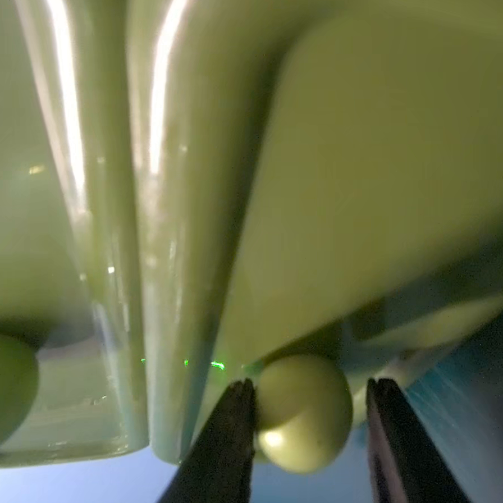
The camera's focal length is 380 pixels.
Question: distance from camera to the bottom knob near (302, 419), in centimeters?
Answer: 7.6

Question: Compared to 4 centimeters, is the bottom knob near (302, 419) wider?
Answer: no

